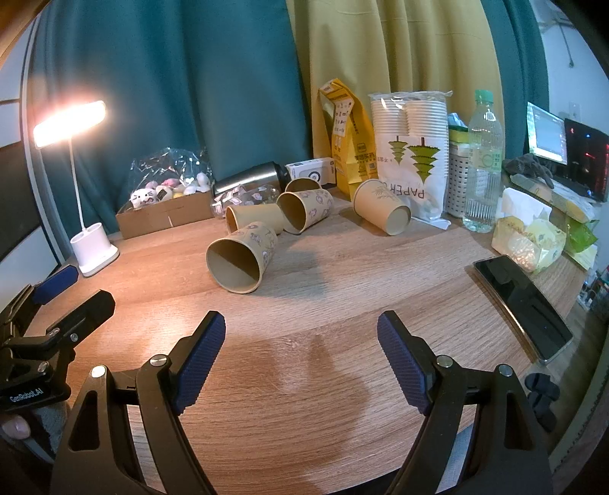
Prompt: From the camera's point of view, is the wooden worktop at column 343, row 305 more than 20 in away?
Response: No

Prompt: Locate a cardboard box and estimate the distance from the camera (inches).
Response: column 164, row 219, 18.6 in

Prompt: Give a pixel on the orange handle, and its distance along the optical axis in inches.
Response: No orange handle in view, so I can't say.

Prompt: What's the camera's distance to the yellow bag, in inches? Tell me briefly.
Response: Maybe 17.7 in.

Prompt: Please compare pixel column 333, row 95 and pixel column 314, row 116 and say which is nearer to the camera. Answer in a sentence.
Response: Pixel column 333, row 95 sits closer.

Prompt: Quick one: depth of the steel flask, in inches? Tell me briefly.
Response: Estimated at 19.9 in.

